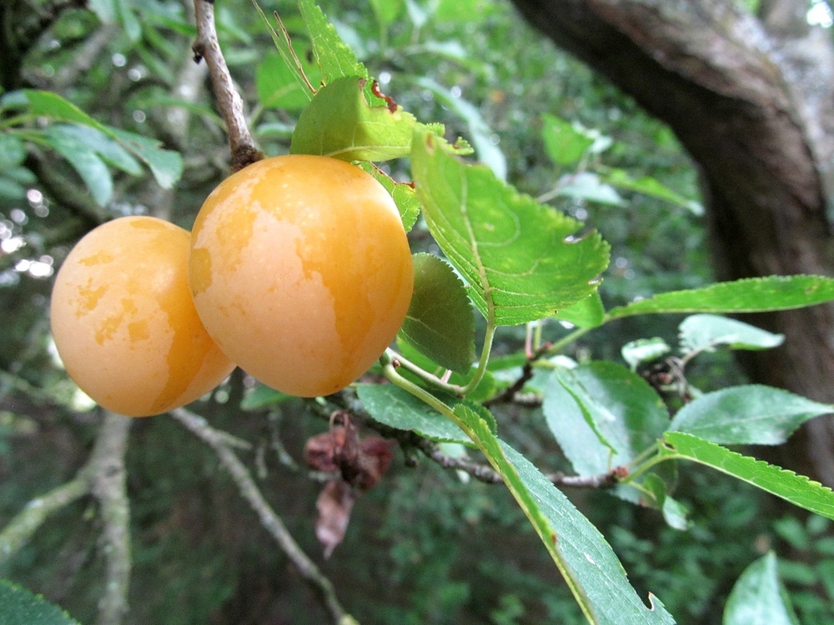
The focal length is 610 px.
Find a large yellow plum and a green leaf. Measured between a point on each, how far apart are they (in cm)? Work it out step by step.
Large yellow plum: at (302, 272), depth ≈ 7.6 cm
Green leaf: at (504, 239), depth ≈ 7.1 cm
Offset in the image plane ≈ 2.5 cm
Depth offset = 7.6 - 7.1 = 0.5 cm
Straight-line distance = sqrt(offset in the image plane^2 + depth offset^2) = sqrt(2.5^2 + 0.5^2) = 2.5 cm
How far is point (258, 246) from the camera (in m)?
0.076
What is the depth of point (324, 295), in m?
0.077
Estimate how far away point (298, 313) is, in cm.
7.7
